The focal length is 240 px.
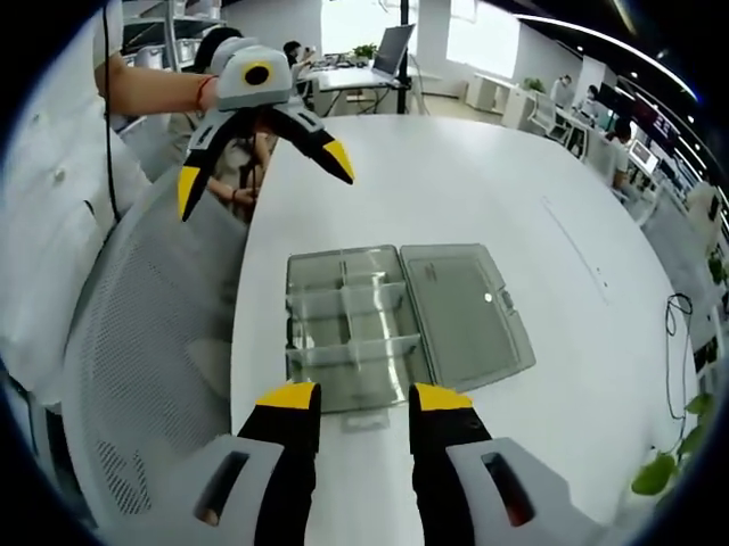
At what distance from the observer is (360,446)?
0.593 feet

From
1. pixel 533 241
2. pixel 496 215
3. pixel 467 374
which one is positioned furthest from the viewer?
pixel 496 215

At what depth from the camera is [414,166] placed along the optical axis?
0.440 metres

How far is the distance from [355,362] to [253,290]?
0.154m

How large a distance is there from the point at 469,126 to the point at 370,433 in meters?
0.856

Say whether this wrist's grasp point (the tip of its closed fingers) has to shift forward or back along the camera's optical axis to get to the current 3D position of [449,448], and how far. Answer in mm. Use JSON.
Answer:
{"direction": "back", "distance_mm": 67}

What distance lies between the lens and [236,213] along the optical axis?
0.767 m

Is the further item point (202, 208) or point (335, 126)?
point (335, 126)

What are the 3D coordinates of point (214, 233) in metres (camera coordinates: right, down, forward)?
(-0.206, -0.061, 0.280)

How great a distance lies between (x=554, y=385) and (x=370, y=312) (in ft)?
0.794

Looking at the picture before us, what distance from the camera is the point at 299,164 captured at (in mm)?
451

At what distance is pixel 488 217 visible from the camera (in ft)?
1.164

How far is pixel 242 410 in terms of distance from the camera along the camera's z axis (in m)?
0.194

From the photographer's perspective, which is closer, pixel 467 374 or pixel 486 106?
pixel 467 374

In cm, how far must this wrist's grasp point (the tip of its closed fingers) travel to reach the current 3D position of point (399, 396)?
9.8

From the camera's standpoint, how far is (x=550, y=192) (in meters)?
0.427

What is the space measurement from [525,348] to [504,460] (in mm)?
198

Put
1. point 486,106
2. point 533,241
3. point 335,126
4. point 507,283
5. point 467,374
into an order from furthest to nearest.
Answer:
point 486,106
point 335,126
point 533,241
point 507,283
point 467,374

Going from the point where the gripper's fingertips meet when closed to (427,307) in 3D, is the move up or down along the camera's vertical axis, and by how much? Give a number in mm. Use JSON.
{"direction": "up", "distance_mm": 33}

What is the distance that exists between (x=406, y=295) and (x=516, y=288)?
16.8 centimetres

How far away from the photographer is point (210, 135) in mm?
155

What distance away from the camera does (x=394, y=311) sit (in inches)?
10.12

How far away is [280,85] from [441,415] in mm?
284

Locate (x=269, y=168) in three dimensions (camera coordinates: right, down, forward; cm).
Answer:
(-20.4, -23.4, 44.8)

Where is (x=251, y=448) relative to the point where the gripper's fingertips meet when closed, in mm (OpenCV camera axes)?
(-39, -10, -72)

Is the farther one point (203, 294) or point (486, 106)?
point (486, 106)

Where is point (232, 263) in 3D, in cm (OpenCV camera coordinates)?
(-18.7, -2.1, 30.4)
